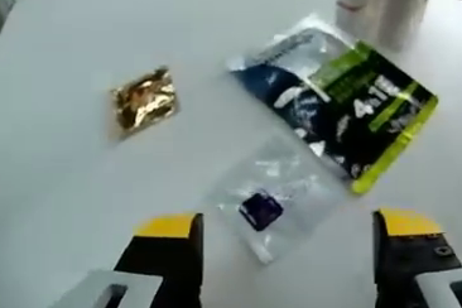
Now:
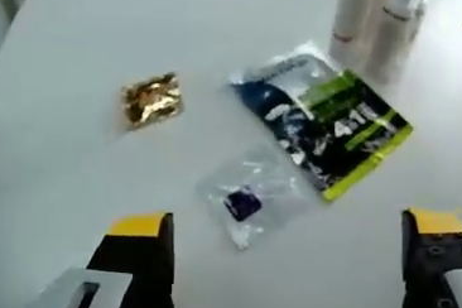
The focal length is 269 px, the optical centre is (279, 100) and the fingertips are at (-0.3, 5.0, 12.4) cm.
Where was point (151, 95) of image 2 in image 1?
[143, 95]
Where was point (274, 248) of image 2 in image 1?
[303, 257]
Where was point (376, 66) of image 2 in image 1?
[390, 33]
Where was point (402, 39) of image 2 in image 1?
[416, 1]
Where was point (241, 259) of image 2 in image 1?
[267, 273]
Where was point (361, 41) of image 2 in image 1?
[370, 7]
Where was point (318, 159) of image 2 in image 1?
[340, 147]
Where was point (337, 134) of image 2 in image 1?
[358, 115]
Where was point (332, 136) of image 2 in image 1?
[353, 118]
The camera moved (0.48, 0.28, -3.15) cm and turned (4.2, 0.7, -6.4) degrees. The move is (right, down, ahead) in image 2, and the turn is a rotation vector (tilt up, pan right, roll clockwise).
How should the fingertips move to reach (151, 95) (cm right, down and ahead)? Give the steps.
Same point in image 1: (143, 95)
Lens distortion: significant, but it mostly cancels in the depth
With the camera's turn undone = (143, 95) rotated by (-4.2, -0.7, 6.4) degrees = (139, 99)
Shift in x = 139 − 151 = -12 px
Pixels from centre = 139 − 279 = -140 px
Depth = (focal length × move right − pixels from centre × move ahead) / shift = (269 × 0.48 − (-140) × (-3.15)) / (-12) = (129.12 − 441) / (-12) = -311.88 / (-12) = 26.0 cm
Right of the camera ≈ -13.5 cm
Down from the camera ≈ -0.5 cm
From the fingertips = (right, down, depth) − fingertips = (-13.5, -0.5, 26.0) − (-0.3, 5.0, 12.4) = (-13.2, -5.5, 13.6) cm
Between the fingers? no
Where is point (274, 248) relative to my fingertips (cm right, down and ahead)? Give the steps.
Same point in image 1: (303, 257)
Lens distortion: significant, but it mostly cancels in the depth
With the camera's turn undone = (303, 257) rotated by (-4.2, -0.7, 6.4) degrees = (281, 286)
Shift in y = 286 − 248 = 38 px
Pixels from centre = 286 − 100 = 186 px
Depth = (focal length × move down − pixels from centre × move ahead) / shift = (269 × 0.28 − 186 × (-3.15)) / 38 = (75.32 − (-585.9)) / 38 = 661.22 / 38 = 17.4 cm
Right of the camera ≈ -0.3 cm
Down from the camera ≈ 10.7 cm
From the fingertips = (right, down, depth) − fingertips = (-0.3, 10.7, 17.4) − (-0.3, 5.0, 12.4) = (0.0, 5.7, 5.0) cm
Between the fingers? no
